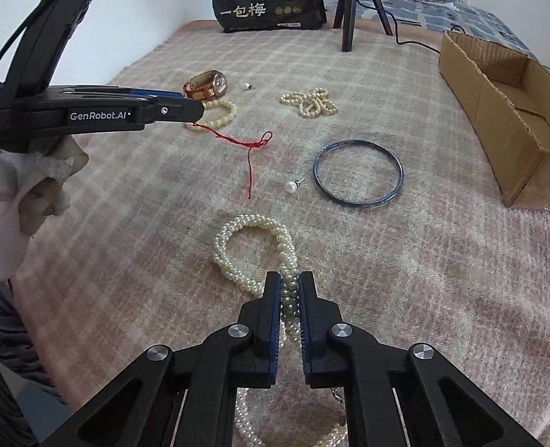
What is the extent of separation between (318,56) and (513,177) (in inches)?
11.88

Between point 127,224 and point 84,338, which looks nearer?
point 84,338

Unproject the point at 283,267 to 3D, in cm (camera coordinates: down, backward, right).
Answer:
(2.4, -14.4, 0.5)

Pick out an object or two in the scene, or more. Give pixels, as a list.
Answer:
- twisted white pearl necklace (284,245)

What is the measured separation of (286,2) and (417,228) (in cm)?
48.2

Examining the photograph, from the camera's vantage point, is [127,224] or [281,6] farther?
[281,6]

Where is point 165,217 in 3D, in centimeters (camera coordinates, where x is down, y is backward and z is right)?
(-0.4, -20.1, -8.9)

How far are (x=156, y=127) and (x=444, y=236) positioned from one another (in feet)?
1.031

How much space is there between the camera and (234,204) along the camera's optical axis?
19.6cm

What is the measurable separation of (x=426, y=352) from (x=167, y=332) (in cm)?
14.9

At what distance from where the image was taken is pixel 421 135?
0.665 ft

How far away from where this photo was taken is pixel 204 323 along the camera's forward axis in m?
0.151

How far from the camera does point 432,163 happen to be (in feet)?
0.602

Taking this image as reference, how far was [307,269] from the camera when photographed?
0.160 m

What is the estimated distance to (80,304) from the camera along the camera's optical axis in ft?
0.565

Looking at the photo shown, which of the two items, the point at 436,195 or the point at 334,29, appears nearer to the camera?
the point at 436,195

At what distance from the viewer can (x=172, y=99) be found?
6.38 inches

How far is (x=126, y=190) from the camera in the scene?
0.231 m
